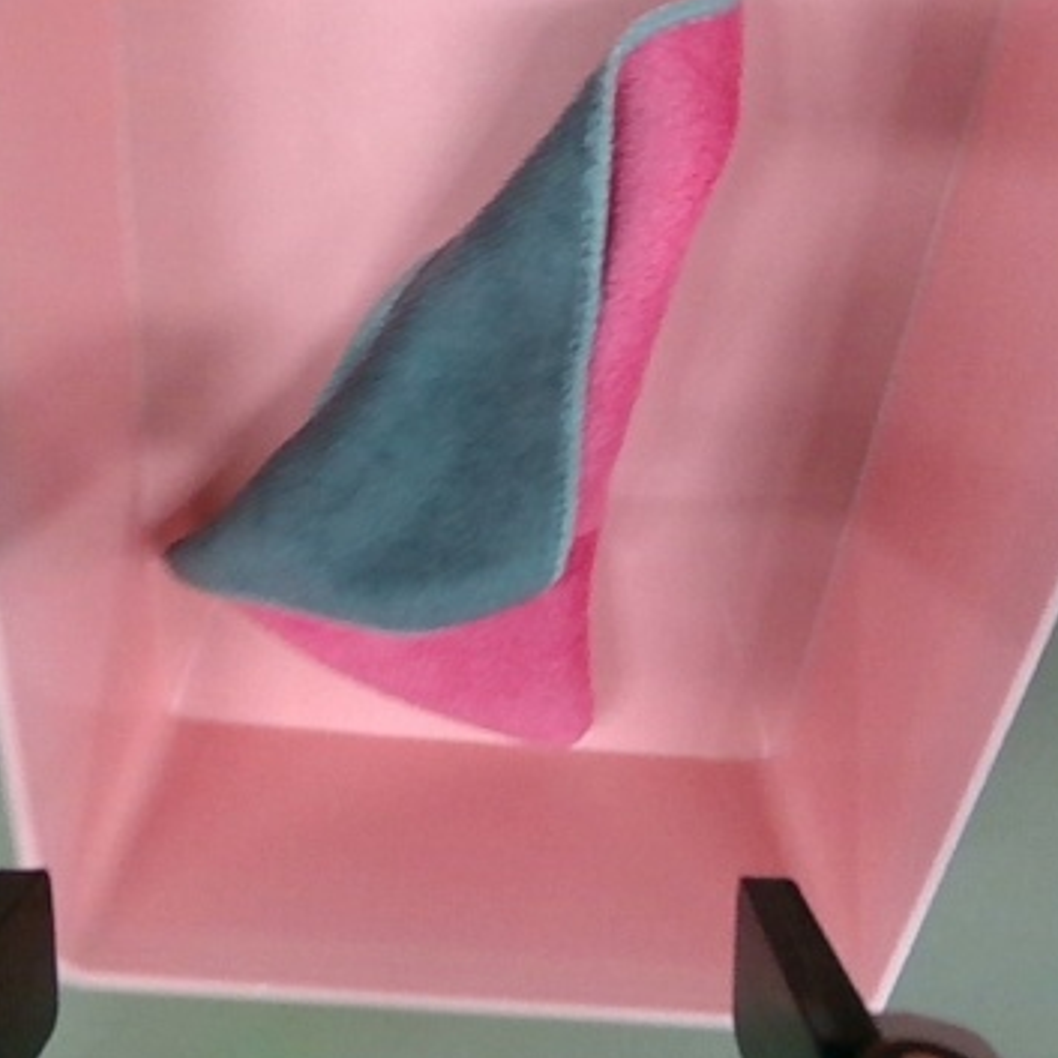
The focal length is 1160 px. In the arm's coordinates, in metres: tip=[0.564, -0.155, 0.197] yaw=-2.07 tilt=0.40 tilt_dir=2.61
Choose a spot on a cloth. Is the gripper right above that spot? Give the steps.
Cloth: pixel (478, 463)
Going straight down, the gripper lands at: (441, 392)
Error right in the picture ~ 0.010 m
Error up in the picture ~ -0.020 m
Picture right, in the arm's axes = (cos(yaw), sin(yaw)) = (cos(-2.07), sin(-2.07)) = (-0.479, -0.878)
Picture up, in the arm's axes = (-sin(yaw), cos(yaw)) = (0.878, -0.479)
Move = error right * picture right + error up * picture up = 0.010 * (-0.479, -0.878) + (-0.020) * (0.878, -0.479) = (-0.022, 0.001) m
New position = tip + move = (0.564, -0.155) + (-0.022, 0.001) = (0.542, -0.154) m
Distance to move = sqrt((-0.022)**2 + 0.001**2) = 0.022 m
Lined up (within 0.02 m)? 0.022 >= 0.02, so no
